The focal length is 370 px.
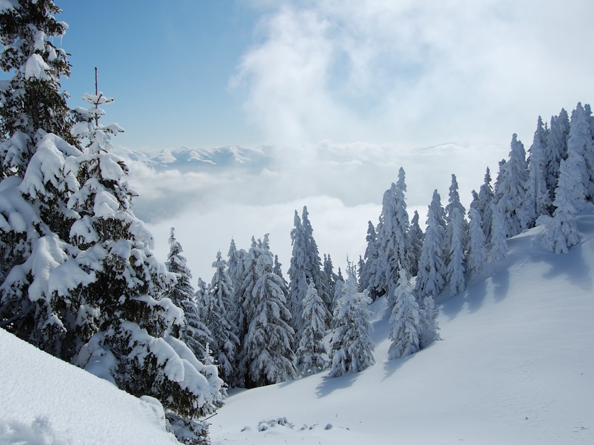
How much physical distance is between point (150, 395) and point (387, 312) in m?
37.8

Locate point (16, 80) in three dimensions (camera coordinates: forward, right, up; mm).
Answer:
(8761, -6529, 3300)

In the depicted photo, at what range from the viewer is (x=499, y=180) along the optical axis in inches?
2234

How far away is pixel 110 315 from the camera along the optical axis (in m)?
8.47

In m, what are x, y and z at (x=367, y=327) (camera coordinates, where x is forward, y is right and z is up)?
(27.64, 5.24, -7.85)

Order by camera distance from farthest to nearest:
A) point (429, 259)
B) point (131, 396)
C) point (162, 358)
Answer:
point (429, 259), point (162, 358), point (131, 396)

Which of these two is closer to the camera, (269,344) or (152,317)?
(152,317)

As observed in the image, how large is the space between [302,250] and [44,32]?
38.0m

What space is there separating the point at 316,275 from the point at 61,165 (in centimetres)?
4067

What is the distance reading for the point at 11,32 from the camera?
346 inches

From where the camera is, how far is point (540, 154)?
49.5m

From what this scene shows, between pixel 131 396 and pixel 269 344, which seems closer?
pixel 131 396

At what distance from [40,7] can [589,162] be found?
6190cm

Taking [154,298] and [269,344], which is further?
[269,344]

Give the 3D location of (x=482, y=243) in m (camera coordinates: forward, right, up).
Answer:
(39.99, 20.11, -2.33)

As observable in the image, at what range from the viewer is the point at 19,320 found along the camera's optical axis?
27.5 feet

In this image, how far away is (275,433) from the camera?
38.0 ft

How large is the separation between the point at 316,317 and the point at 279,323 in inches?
150

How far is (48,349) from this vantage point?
824 cm

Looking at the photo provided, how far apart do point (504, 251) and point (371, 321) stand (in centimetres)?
1611

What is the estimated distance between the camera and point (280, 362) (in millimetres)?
32020

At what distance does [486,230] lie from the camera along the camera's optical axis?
52455 millimetres

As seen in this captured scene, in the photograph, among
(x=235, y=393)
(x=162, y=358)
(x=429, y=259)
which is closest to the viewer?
(x=162, y=358)
